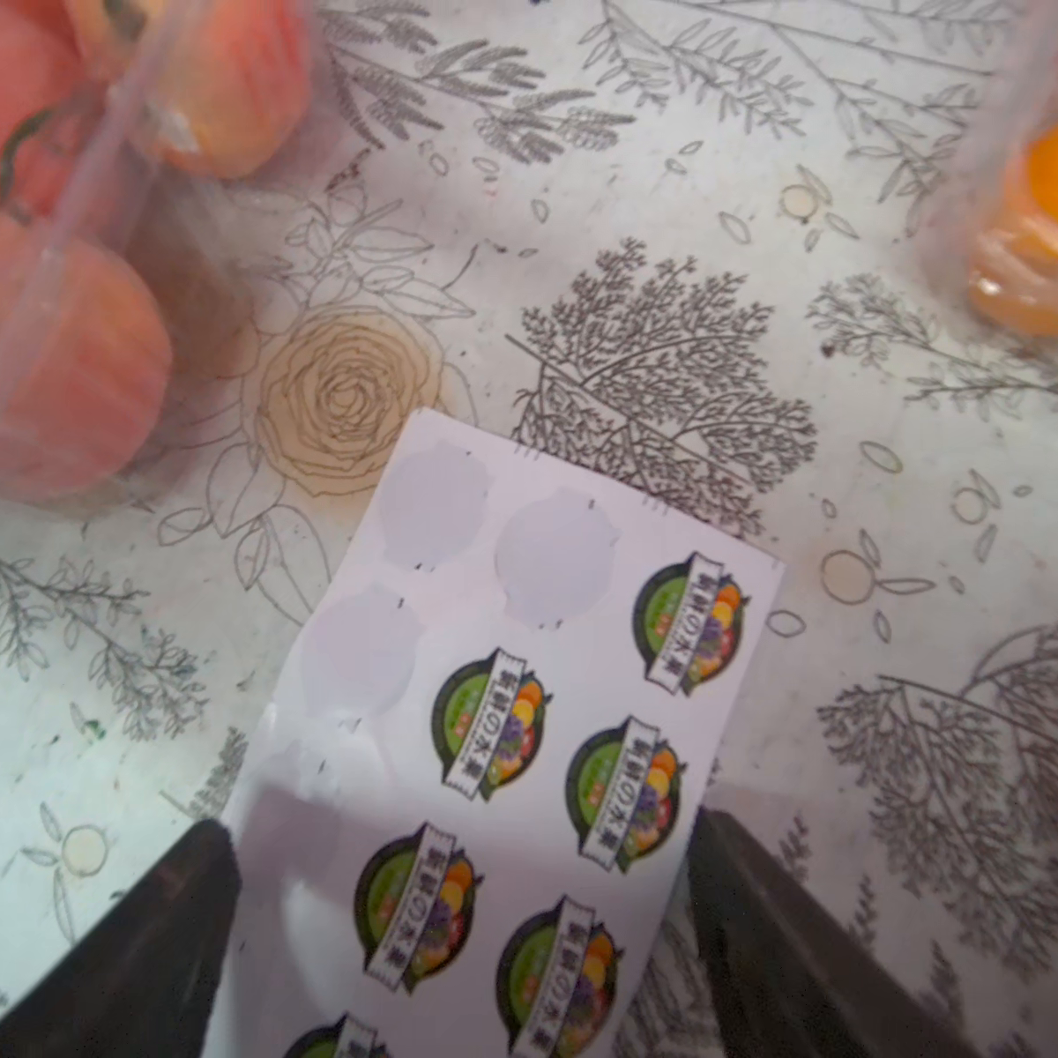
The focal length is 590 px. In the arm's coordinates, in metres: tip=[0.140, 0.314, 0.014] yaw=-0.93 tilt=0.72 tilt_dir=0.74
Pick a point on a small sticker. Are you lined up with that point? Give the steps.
Small sticker: pixel (559, 964)
Going straight down, the gripper lands at: (465, 845)
Gap right in the image ≈ 0.016 m
Gap up in the image ≈ -0.016 m
Image right, in the arm's axes = (cos(yaw), sin(yaw)) = (cos(-0.93), sin(-0.93)) = (0.598, -0.802)
Image up, in the arm's axes = (-sin(yaw), cos(yaw)) = (0.802, 0.598)
Move = gap right × image right + gap up × image up = 0.016 × (0.598, -0.802) + (-0.016) × (0.802, 0.598) = (-0.003, -0.022) m
Goal = tip + move = (0.140, 0.314) + (-0.003, -0.022) = (0.137, 0.292) m
Length of the move = √((-0.003)² + (-0.022)²) = 0.022 m
Lined up (within 0.02 m)? 0.022 ≥ 0.02, so no
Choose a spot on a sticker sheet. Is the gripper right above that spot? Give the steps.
Sticker sheet: pixel (465, 813)
Going straight down, the gripper lands at: (465, 845)
Gap right in the image ≈ 0.000 m
Gap up in the image ≈ 0.005 m
Image right, in the arm's axes = (cos(yaw), sin(yaw)) = (cos(-0.93), sin(-0.93)) = (0.598, -0.802)
Image up, in the arm's axes = (-sin(yaw), cos(yaw)) = (0.802, 0.598)
Move = gap right × image right + gap up × image up = 0.000 × (0.598, -0.802) + 0.005 × (0.802, 0.598) = (0.004, 0.003) m
Goal = tip + move = (0.140, 0.314) + (0.004, 0.003) = (0.144, 0.317) m
Length of the move = √(0.004² + 0.003²) = 0.005 m
Lined up (within 0.02 m)? 0.005 < 0.02, so yes
